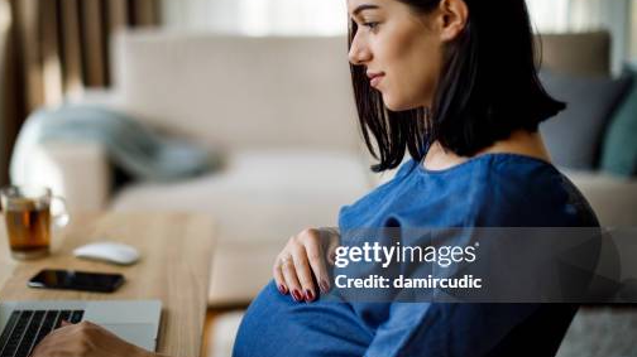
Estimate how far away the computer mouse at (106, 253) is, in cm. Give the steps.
Opposite edges: (75, 248), (140, 259)
Physical span parallel to the image plane ≈ 9.9 cm
Span in the image = √((140 − 75)² + (259 − 248)²) = 66 px
Focal length ≈ 920 px
Depth = focal length × physical span / span in the image = 920 × 9.9 / 66 = 138.0 cm
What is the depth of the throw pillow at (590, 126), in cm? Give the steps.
Opposite edges: (586, 74), (586, 170)
Physical span parallel to the image plane ≈ 29.4 cm
Span in the image = 170 − 74 = 96 px
Depth = focal length × physical span / span in the image = 920 × 29.4 / 96 = 281.8 cm
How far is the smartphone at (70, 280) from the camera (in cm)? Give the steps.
Opposite edges: (30, 277), (123, 284)
Physical span parallel to the image plane ≈ 12.9 cm
Span in the image = √((123 − 30)² + (284 − 277)²) = 93 px
Depth = focal length × physical span / span in the image = 920 × 12.9 / 93 = 127.6 cm
